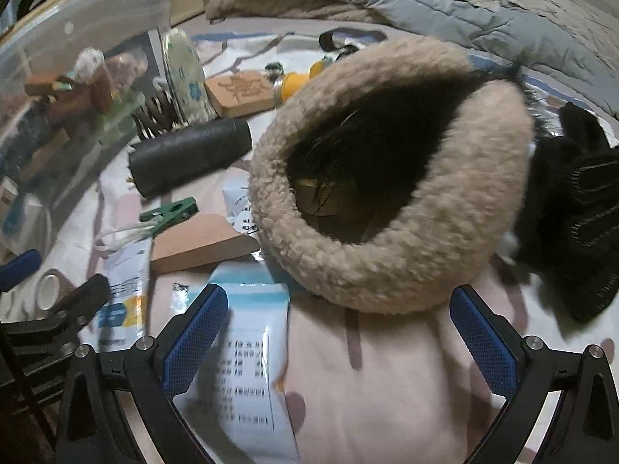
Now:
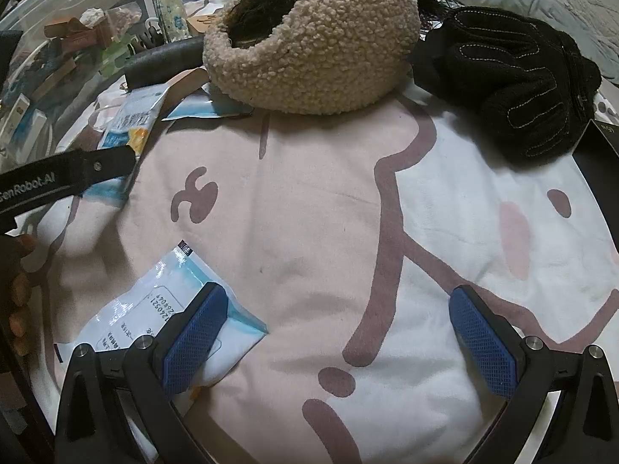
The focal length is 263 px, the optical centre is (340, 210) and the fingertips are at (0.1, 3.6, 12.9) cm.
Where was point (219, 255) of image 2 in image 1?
out of view
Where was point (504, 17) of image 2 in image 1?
[607, 164]
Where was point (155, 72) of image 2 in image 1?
[171, 172]
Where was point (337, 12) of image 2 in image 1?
[484, 216]
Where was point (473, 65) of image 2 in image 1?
[585, 251]
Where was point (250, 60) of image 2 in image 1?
[349, 276]
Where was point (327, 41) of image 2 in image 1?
[462, 258]
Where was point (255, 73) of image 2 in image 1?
[355, 290]
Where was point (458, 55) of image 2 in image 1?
[575, 240]
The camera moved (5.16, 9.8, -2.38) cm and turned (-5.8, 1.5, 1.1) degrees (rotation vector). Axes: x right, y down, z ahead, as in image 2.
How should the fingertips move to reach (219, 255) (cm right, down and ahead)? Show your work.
Match in image 1: out of view, so can't triangulate
Depth ≈ 10.8 cm
Right of the camera ≈ -5.5 cm
Down from the camera ≈ 2.0 cm
Offset = (right, down, depth) − fingertips = (-5.5, 2.0, 10.8) − (0.1, 3.6, 12.9) = (-5.6, -1.6, -2.1) cm
Between the fingers? no
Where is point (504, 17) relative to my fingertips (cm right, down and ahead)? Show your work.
Match in image 1: (607, 164)
Lens distortion: too large to triangulate
Depth ≈ 12.3 cm
Right of the camera ≈ 11.9 cm
Down from the camera ≈ -14.1 cm
Offset = (right, down, depth) − fingertips = (11.9, -14.1, 12.3) − (0.1, 3.6, 12.9) = (11.8, -17.7, -0.6) cm
Between the fingers? no
